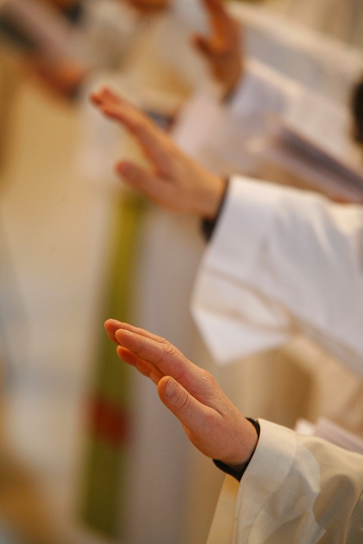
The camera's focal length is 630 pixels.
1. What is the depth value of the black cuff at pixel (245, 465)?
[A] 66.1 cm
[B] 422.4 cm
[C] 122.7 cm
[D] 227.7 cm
A
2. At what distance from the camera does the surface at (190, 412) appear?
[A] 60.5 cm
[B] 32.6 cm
A
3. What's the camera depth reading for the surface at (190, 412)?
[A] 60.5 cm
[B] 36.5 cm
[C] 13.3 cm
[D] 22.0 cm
A
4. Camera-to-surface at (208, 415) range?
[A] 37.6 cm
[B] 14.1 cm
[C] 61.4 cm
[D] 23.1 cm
C
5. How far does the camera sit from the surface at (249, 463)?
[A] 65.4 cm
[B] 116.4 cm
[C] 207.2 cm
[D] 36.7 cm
A
